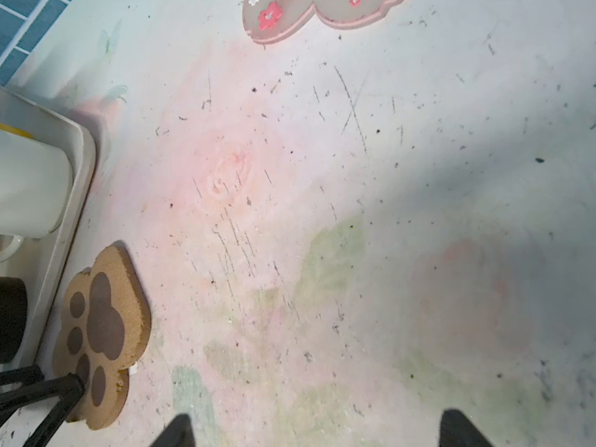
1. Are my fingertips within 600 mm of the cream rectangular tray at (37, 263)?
Yes.
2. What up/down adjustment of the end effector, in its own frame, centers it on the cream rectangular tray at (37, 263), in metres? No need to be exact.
0.11 m down.
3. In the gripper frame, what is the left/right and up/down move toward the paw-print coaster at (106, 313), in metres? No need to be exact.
0.15 m left; 0.10 m down.
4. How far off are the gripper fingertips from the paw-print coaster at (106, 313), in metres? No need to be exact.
Approximately 0.24 m.
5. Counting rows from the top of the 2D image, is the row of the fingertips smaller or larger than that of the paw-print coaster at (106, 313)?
Larger.
